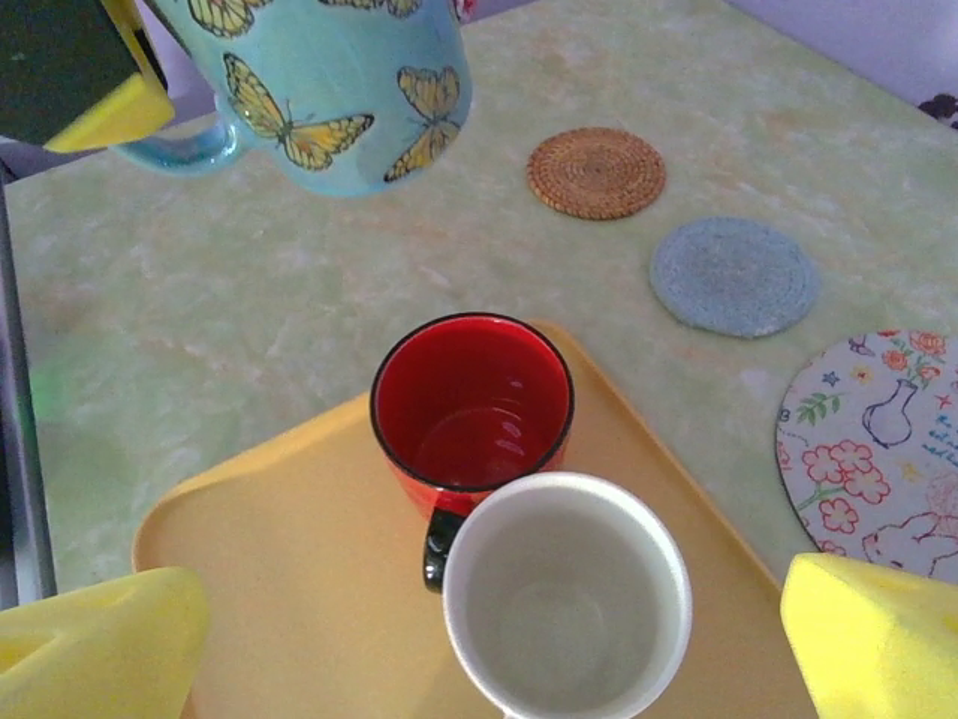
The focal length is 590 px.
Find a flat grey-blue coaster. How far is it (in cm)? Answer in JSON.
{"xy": [734, 273], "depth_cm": 39.0}
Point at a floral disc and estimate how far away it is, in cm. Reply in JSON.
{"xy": [876, 451], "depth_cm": 31.8}
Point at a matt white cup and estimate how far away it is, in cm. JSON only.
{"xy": [566, 598], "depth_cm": 27.7}
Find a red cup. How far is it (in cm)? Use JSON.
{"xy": [472, 403], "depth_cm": 32.7}
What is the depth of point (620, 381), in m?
0.355
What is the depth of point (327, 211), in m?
0.455
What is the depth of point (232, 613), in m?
0.288
